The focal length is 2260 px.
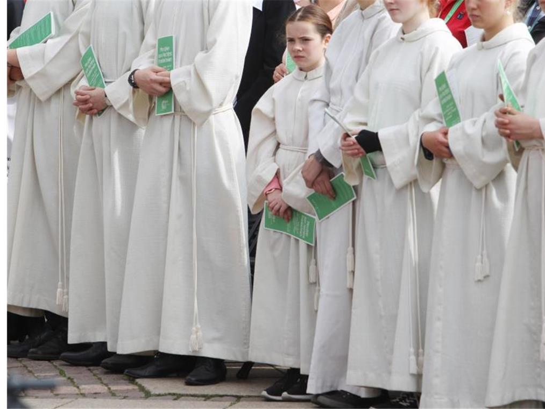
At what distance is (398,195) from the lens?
33.9 ft

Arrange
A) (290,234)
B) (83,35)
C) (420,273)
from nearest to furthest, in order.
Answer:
(420,273), (290,234), (83,35)

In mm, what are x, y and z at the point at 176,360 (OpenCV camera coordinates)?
(-541, 874, 12705)

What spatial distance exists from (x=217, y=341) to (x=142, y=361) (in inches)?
33.8

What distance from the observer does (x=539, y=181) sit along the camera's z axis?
341 inches

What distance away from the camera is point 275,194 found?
39.2 ft

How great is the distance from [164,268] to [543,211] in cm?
452

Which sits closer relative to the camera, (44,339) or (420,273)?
(420,273)

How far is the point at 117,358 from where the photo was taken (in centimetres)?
1308

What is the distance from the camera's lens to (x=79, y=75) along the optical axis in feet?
46.7

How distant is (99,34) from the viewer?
13.7m

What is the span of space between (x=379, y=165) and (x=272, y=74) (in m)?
5.06

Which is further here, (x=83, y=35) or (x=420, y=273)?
(x=83, y=35)

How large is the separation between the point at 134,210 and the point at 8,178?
2.44 metres

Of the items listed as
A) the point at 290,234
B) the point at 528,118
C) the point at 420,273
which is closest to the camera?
the point at 528,118

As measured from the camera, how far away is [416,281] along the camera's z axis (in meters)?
10.0

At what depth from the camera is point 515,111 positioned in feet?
28.2

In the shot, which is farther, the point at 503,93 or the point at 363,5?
the point at 363,5

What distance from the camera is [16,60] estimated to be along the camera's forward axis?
14443 mm

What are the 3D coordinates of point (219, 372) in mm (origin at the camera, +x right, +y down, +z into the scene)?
(-290, 925, 12446)

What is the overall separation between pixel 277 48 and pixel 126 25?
6.24ft

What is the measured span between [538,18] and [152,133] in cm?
280

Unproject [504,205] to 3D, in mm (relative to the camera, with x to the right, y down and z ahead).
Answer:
(950, 3, 9247)
